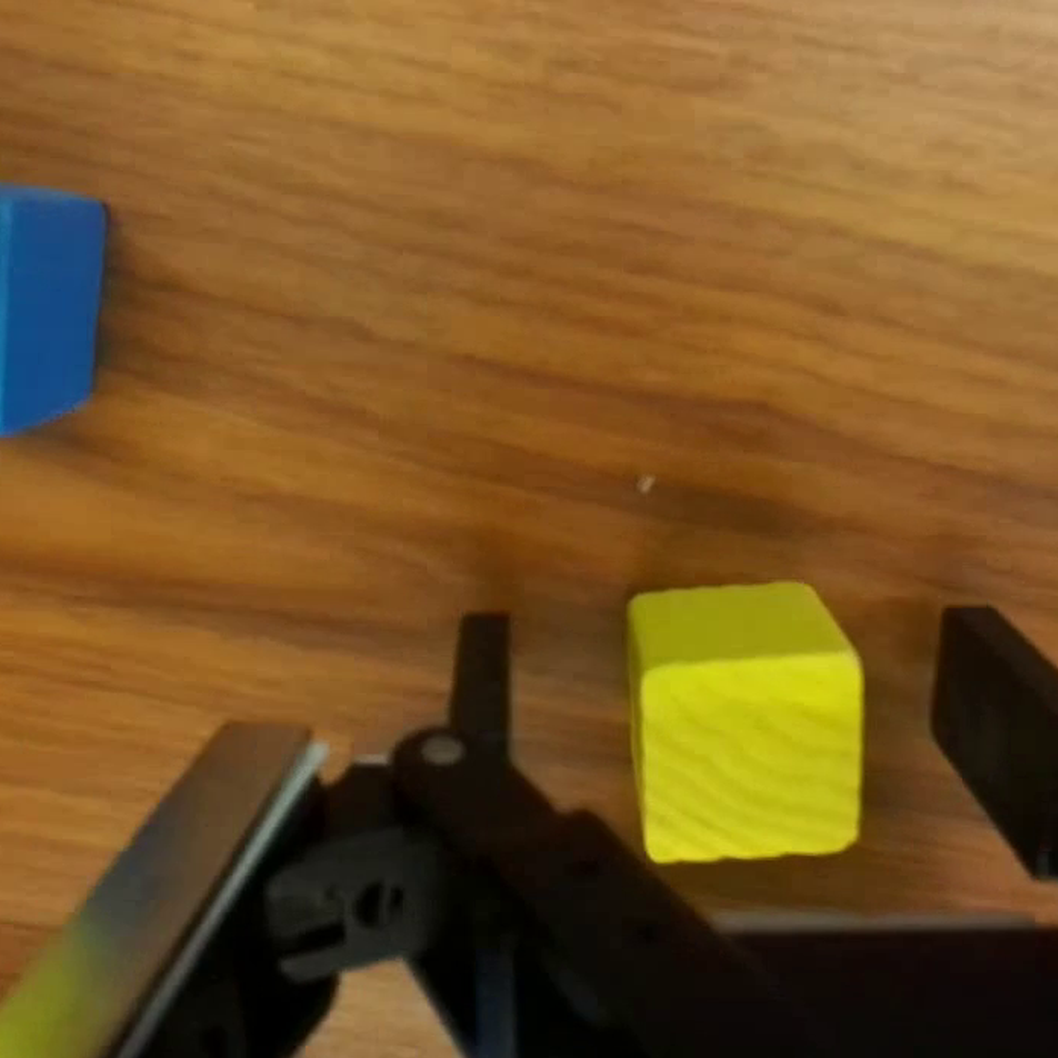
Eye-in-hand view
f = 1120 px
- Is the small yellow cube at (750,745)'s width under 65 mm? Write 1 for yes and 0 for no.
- 1
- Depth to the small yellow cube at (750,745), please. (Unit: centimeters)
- 14.4 cm, roughly.
